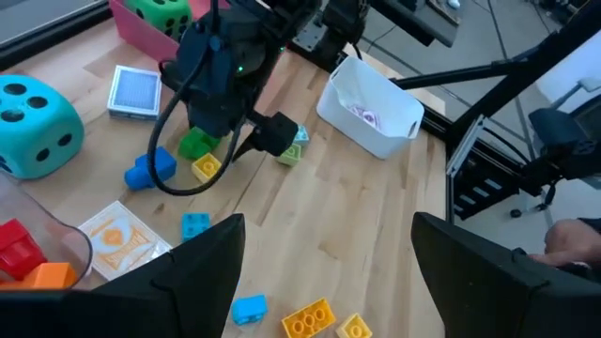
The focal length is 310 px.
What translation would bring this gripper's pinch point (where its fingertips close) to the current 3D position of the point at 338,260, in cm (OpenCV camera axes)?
(4.2, 11.2, 33.9)

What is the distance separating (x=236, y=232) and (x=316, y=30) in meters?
0.747

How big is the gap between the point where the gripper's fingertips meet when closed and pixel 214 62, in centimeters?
23.3

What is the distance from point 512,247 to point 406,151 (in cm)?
187.5

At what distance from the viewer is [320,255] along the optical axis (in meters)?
0.442

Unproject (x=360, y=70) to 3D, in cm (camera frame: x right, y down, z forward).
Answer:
(11.9, -21.1, 63.5)

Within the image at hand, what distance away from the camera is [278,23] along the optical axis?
0.306 meters

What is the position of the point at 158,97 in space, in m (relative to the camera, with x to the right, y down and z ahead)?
(-0.219, -0.113, 0.458)

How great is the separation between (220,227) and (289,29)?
269 mm

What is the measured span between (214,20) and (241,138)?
0.252 metres

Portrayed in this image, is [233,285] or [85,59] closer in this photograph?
[233,285]

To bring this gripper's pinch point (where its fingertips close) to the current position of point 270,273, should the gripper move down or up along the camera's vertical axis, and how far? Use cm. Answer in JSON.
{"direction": "down", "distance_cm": 11.5}

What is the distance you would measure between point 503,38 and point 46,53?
5517mm

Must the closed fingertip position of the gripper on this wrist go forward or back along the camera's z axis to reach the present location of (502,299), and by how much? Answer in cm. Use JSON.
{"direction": "back", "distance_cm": 4.5}

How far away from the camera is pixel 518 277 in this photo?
62 millimetres

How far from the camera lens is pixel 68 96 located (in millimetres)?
421

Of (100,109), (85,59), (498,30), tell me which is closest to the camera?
(100,109)

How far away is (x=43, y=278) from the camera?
25.0 cm

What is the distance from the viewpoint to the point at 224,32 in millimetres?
266

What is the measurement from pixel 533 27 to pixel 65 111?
22.591ft

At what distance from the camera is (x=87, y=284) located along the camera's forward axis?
31.4 cm

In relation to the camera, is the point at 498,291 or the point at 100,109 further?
the point at 100,109

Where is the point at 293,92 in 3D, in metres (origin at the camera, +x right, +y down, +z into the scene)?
(-0.020, -0.162, 0.620)

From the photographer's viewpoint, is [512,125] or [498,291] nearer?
[498,291]

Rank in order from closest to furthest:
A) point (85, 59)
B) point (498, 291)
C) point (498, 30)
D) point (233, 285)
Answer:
point (498, 291) → point (233, 285) → point (85, 59) → point (498, 30)

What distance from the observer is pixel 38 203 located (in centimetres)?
33.6

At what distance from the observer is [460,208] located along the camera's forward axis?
2.820 feet
